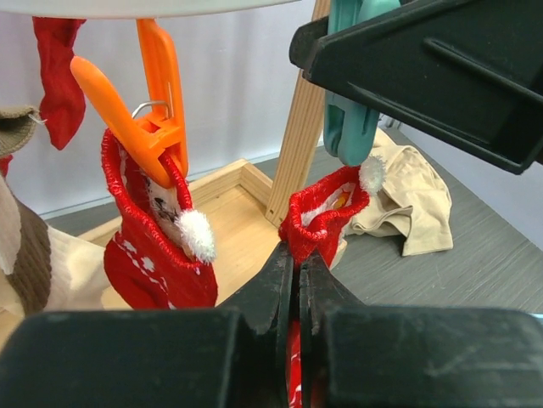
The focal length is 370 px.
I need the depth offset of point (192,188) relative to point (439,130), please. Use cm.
around 45.6 cm

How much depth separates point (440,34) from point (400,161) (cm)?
around 62.5 cm

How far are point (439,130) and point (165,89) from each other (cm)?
around 9.2 cm

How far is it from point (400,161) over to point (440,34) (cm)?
around 66.1 cm

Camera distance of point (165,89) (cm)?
around 12.6 cm

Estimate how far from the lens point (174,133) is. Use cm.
around 12.8 cm

